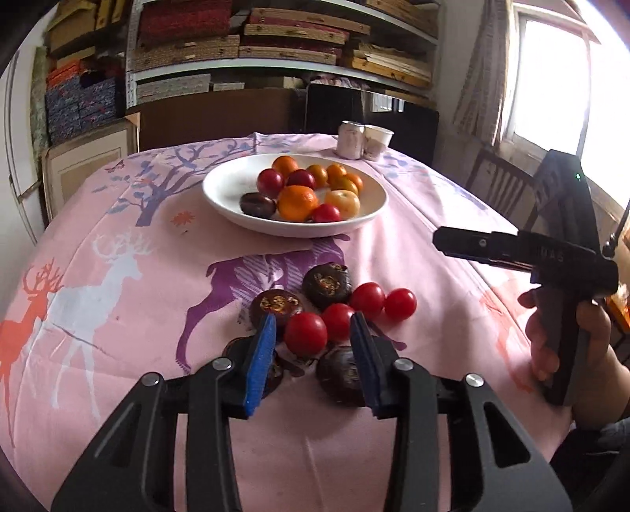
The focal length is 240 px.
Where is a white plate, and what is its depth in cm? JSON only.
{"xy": [232, 178], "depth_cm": 34.8}
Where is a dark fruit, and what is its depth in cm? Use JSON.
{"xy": [335, 372], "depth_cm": 13.9}
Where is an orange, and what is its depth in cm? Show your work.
Pixel: (296, 199)
Edges: (277, 203), (318, 203)
Apparent size = 318 - 277 = 41 px
Physical size: about 4.6 cm
Distance from the camera = focal length * physical size / apparent size = 240 * 4.6 / 41 = 26.9 cm
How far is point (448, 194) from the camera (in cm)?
44.4
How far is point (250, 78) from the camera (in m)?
1.031
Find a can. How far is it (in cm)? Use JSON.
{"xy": [351, 132], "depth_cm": 51.1}
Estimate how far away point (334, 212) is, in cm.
26.4
